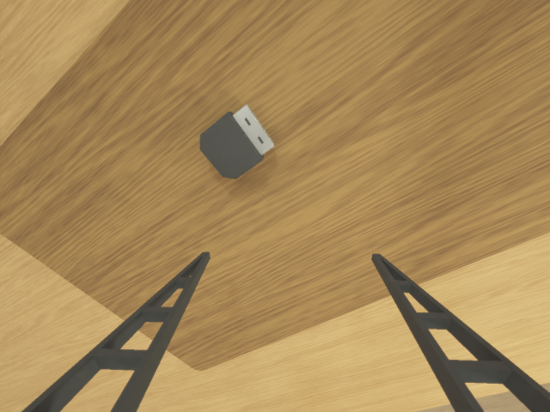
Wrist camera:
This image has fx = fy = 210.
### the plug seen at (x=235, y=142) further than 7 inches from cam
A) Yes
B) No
B

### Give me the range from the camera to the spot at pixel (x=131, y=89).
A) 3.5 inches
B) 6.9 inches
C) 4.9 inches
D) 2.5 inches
C

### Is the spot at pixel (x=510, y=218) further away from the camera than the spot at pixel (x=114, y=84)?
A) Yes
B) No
A

